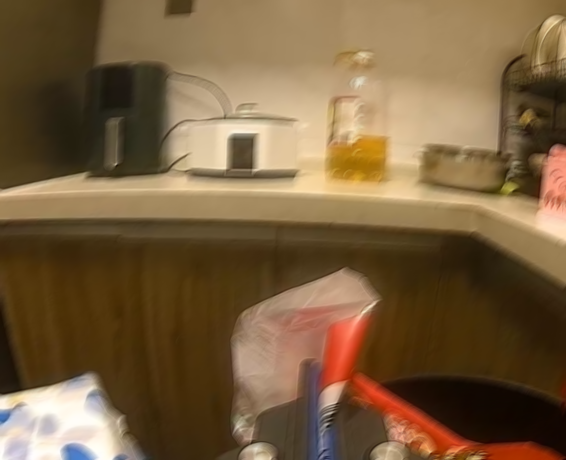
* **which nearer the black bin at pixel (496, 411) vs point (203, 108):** the black bin at pixel (496, 411)
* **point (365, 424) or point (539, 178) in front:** point (365, 424)
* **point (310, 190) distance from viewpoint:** 72.4 centimetres
